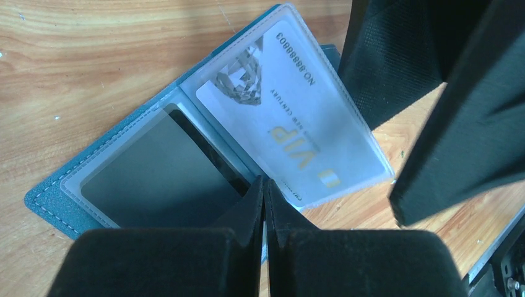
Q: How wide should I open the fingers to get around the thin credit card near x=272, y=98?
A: 5.3 centimetres.
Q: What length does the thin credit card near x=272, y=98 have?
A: 8.5 centimetres.
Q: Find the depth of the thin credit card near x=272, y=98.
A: 11.6 centimetres.
